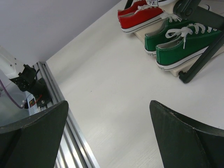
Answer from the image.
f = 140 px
How much more must the gripper move forward for its fingers to be level with the rail seen at x=67, y=140? Answer: 67 mm
In this wrist-cam shot, is the rail seen at x=67, y=140 on the left or the right side of the fingers? Answer: left
